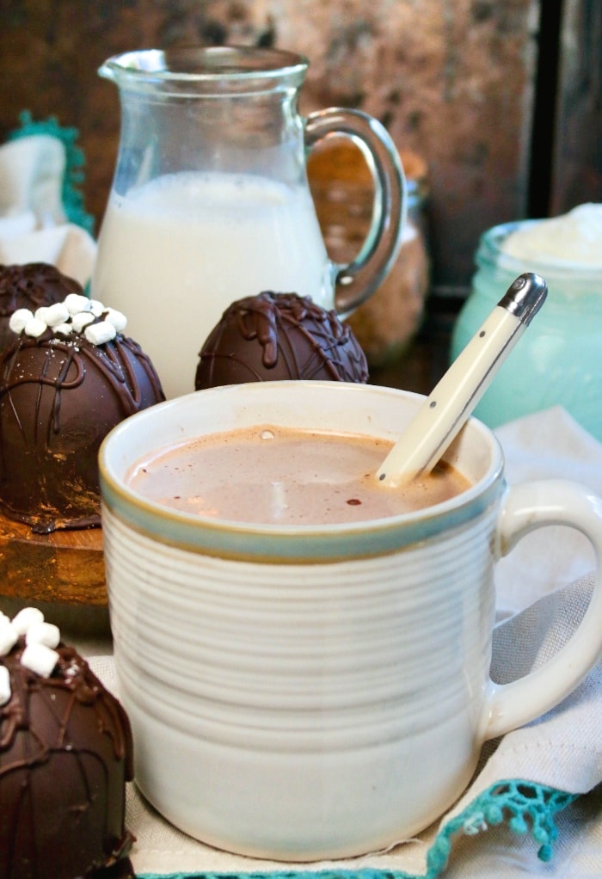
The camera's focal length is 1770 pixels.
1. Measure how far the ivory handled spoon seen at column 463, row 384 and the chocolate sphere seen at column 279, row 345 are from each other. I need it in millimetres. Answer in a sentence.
The segment joining the ivory handled spoon seen at column 463, row 384 and the chocolate sphere seen at column 279, row 345 has a length of 92mm.
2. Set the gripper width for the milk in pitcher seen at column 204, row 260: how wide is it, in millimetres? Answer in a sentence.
The milk in pitcher seen at column 204, row 260 measures 87mm across.
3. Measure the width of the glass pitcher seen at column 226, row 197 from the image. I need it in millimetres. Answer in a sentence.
The true width of the glass pitcher seen at column 226, row 197 is 134mm.
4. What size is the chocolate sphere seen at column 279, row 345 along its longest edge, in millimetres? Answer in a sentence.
The overall length of the chocolate sphere seen at column 279, row 345 works out to 51mm.
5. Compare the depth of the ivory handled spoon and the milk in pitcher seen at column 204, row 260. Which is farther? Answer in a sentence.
Between the ivory handled spoon and the milk in pitcher seen at column 204, row 260, the greater distance from the camera belongs to the milk in pitcher.
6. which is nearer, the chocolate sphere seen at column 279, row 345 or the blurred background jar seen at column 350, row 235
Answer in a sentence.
Comparing the chocolate sphere seen at column 279, row 345 and the blurred background jar seen at column 350, row 235, the smaller distance from the camera belongs to the chocolate sphere.
